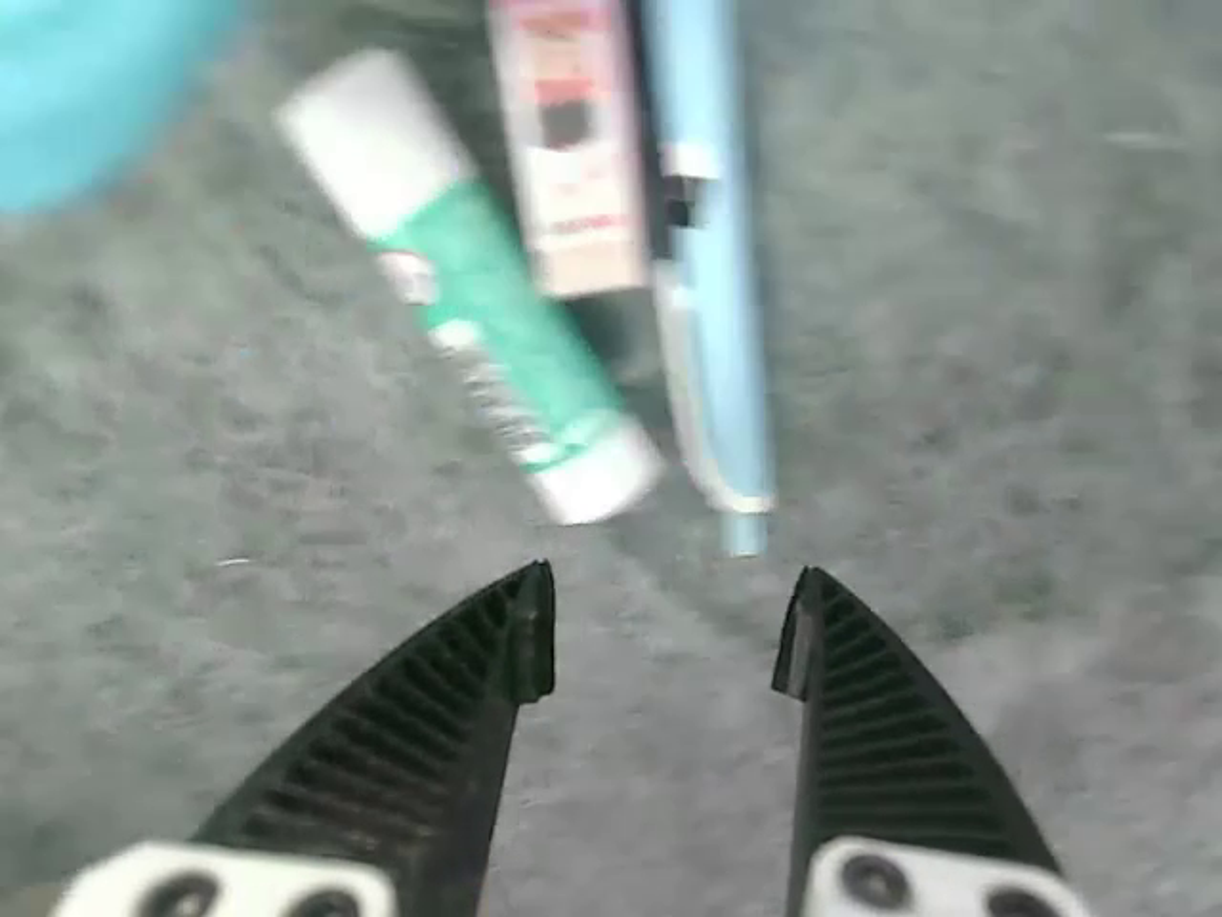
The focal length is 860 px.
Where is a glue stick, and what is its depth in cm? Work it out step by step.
Position in the image: (480, 316)
Opposite edges: (425, 324), (522, 256)
Apparent span = √((522 - 425)² + (324 - 256)²) = 118 px
Physical span ≈ 2.0 cm
Distance from the camera = focal length · physical span / apparent span = 860 · 2.0 / 118 = 14.6 cm
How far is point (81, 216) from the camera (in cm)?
15.1
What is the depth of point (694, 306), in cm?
15.6
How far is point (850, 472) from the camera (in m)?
0.172
